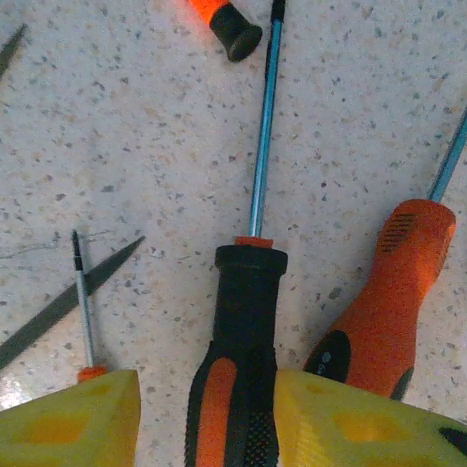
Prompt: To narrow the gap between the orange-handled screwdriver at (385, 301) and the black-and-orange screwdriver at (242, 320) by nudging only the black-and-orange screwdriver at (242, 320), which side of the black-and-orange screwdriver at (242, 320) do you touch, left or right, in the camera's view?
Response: left

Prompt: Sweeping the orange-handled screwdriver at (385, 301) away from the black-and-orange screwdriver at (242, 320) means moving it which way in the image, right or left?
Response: right

